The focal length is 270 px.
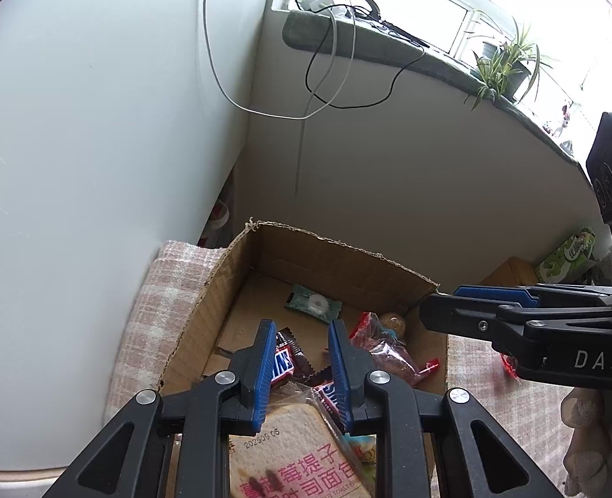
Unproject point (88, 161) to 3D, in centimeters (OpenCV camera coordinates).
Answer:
(-12.9, -5.4, 11.2)

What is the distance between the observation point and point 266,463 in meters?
0.11

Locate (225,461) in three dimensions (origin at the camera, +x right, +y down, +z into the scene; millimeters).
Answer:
(-20, 54, 49)

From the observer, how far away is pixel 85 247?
0.416 ft

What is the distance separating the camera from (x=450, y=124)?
1.494ft

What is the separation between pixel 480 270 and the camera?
2.748 ft

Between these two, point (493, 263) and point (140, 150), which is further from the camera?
point (493, 263)

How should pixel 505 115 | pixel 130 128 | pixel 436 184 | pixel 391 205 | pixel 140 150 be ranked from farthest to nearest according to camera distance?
pixel 391 205, pixel 436 184, pixel 505 115, pixel 140 150, pixel 130 128

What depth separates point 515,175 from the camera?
0.51 metres

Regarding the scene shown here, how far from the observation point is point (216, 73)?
25.8cm

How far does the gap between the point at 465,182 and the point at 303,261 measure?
0.56m

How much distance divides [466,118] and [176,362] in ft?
2.04

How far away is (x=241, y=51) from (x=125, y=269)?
0.35 m

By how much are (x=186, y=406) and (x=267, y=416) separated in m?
0.09

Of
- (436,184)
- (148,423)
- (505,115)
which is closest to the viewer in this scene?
(148,423)

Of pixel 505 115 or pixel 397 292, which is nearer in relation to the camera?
pixel 397 292

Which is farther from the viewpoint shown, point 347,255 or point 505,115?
point 505,115

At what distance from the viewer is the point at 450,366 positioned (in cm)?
22.1

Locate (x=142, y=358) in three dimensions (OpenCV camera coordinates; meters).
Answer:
(-0.131, 0.086, 0.169)

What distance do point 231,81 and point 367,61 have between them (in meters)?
0.25

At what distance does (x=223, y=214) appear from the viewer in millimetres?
577

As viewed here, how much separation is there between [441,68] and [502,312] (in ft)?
1.63

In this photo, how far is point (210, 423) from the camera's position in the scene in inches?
2.19
